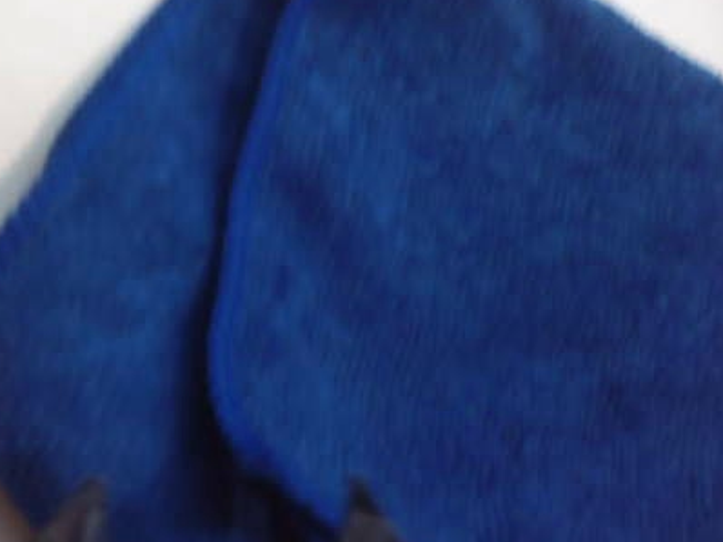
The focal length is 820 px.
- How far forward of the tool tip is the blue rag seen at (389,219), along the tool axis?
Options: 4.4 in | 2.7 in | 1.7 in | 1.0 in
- 2.7 in
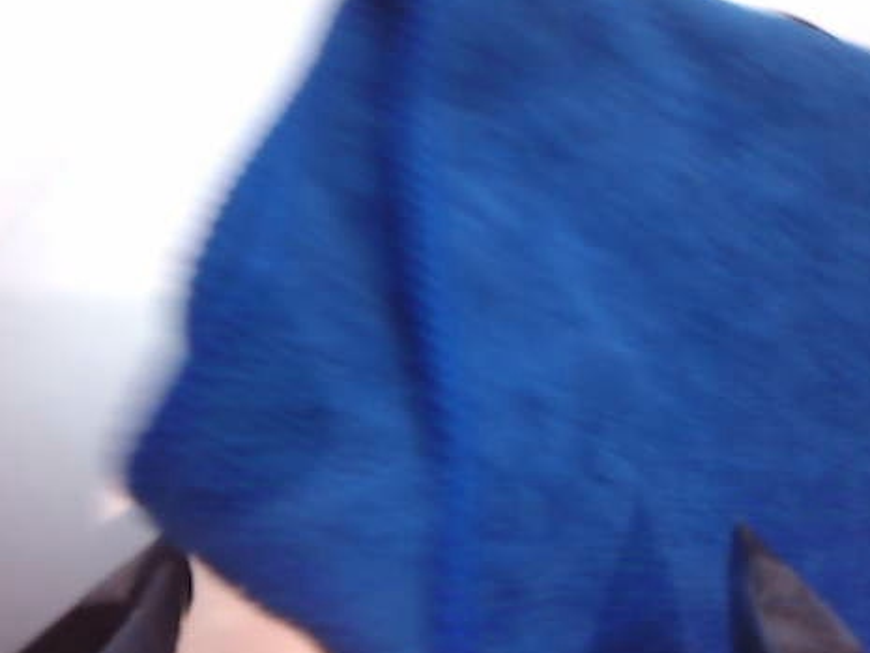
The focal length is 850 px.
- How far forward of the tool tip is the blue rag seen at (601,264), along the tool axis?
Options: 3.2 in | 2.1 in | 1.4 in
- 2.1 in
